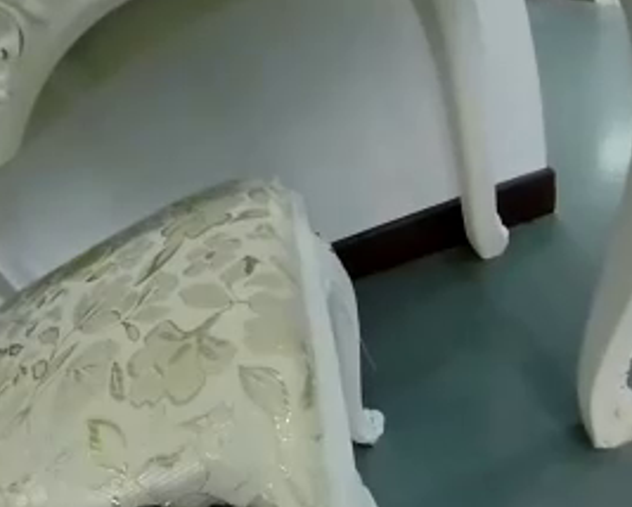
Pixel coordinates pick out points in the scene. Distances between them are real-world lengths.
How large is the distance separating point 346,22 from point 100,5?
461 millimetres

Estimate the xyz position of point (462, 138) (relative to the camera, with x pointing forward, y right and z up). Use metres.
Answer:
(0.575, 0.229, 0.177)

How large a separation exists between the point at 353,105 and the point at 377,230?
24.1 cm

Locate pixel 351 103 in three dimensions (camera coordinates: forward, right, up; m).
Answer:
(0.576, 0.062, 0.234)

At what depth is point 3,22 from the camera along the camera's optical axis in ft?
0.35

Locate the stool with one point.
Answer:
[138, 368]

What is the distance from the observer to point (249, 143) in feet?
1.91

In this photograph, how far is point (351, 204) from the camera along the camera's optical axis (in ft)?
2.25

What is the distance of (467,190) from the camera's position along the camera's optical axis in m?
0.64

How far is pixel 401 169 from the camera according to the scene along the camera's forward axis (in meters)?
0.66

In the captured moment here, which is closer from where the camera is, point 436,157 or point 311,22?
point 311,22

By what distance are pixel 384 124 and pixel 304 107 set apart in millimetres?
133

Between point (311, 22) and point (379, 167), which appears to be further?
point (379, 167)

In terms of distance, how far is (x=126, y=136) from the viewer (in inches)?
20.74

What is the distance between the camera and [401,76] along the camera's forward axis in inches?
22.24

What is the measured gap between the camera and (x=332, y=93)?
562 millimetres

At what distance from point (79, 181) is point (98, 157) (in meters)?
0.06

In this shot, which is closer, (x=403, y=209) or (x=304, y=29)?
(x=304, y=29)
